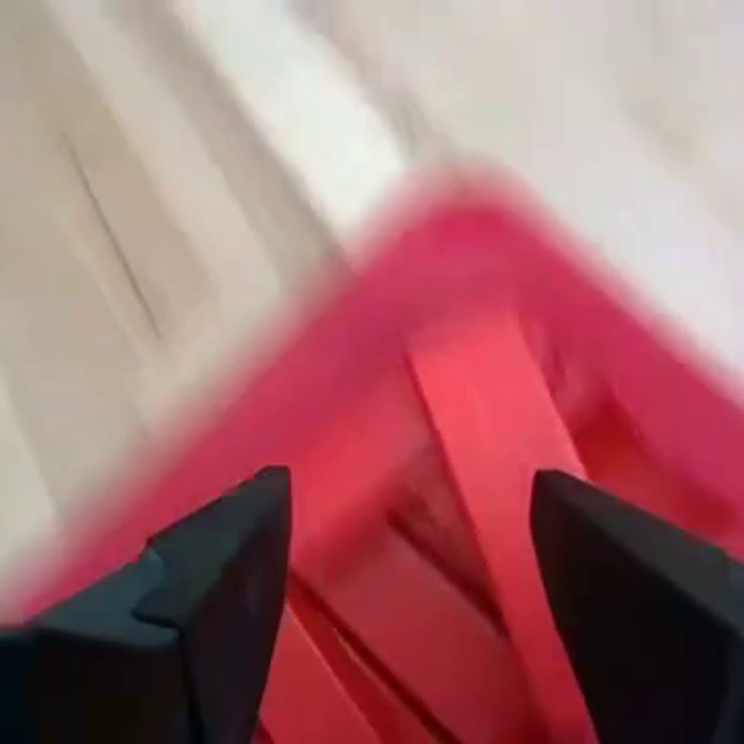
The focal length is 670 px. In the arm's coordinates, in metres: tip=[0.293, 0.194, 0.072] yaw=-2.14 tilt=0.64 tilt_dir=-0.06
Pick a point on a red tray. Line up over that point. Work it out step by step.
Red tray: pixel (406, 602)
Going straight down, the gripper lands at: (500, 494)
Offset right in the image ≈ -0.027 m
Offset up in the image ≈ -0.030 m
Image right, in the arm's axes = (cos(yaw), sin(yaw)) = (cos(-2.14), sin(-2.14)) = (-0.539, -0.842)
Image up, in the arm's axes = (-sin(yaw), cos(yaw)) = (0.842, -0.539)
Move = offset right × image right + offset up × image up = -0.027 × (-0.539, -0.842) + (-0.030) × (0.842, -0.539) = (-0.011, 0.039) m
New position = tip + move = (0.293, 0.194) + (-0.011, 0.039) = (0.282, 0.233) m
Distance to move = √((-0.011)² + 0.039²) = 0.041 m
Lined up before moving (within 0.02 m)? 0.041 ≥ 0.02, so no
